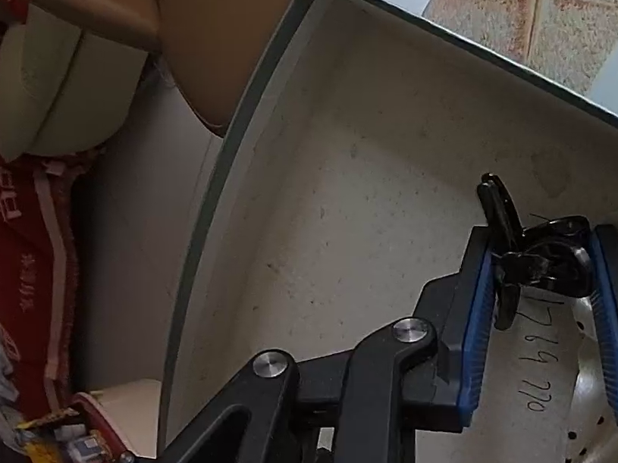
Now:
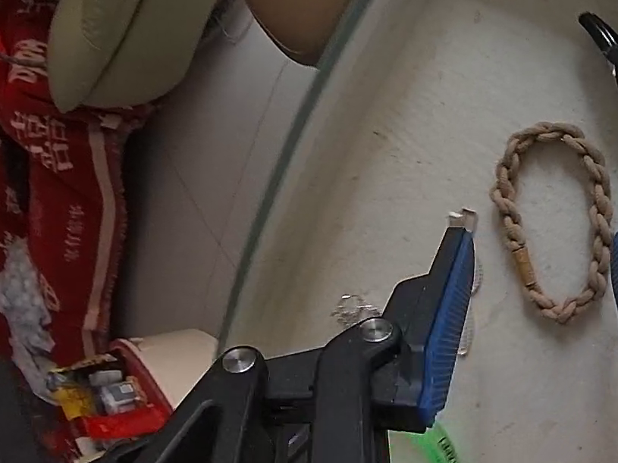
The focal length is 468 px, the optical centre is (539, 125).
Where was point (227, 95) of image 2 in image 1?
[167, 141]
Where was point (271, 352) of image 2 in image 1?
hidden
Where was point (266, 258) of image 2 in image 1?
[187, 380]
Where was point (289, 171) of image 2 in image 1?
[191, 308]
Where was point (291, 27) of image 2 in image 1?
[209, 99]
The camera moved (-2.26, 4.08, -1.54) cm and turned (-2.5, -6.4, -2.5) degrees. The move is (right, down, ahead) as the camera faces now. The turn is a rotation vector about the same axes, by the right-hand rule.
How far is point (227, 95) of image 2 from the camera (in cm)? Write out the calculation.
In image 1: (167, 141)
Lens distortion: too large to triangulate
Estimated depth: about 107.2 cm
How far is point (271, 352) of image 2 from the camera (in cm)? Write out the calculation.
In image 1: hidden, so can't triangulate
Estimated depth: about 20.1 cm
